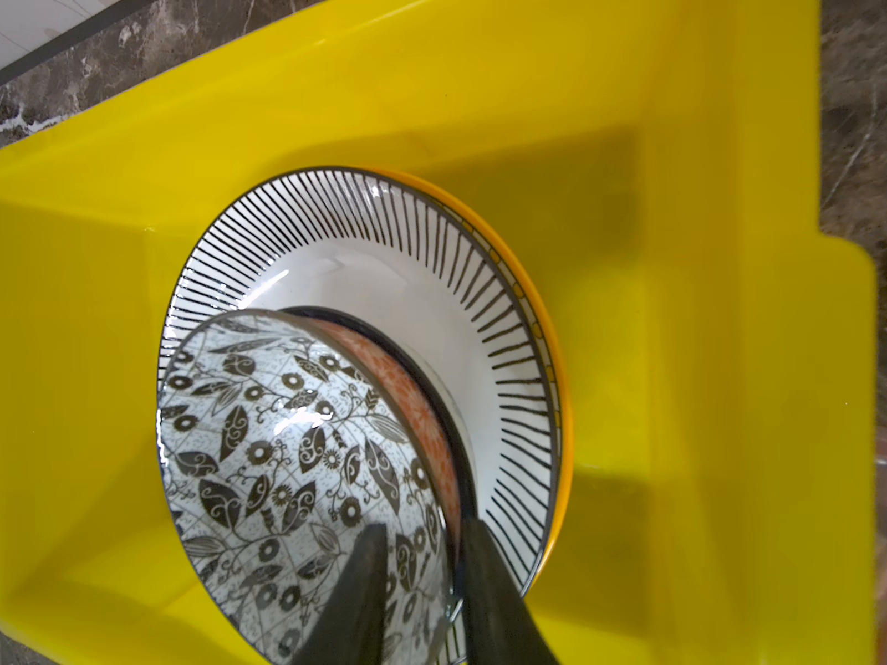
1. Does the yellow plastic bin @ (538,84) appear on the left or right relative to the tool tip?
right
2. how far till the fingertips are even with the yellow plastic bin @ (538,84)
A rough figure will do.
8 cm
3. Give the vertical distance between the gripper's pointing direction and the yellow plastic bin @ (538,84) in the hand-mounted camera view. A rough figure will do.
10 cm up
